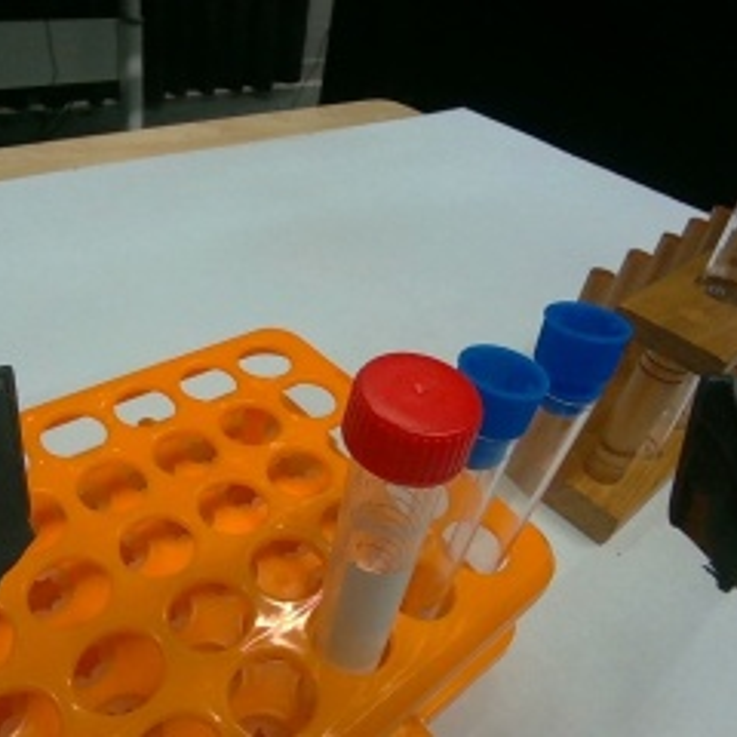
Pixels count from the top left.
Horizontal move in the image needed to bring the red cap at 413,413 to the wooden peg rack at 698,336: right.
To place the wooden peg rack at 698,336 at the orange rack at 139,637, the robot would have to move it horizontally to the left in the image.
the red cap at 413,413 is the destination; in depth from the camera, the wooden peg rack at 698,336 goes closer
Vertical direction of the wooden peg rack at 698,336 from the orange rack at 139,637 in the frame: up
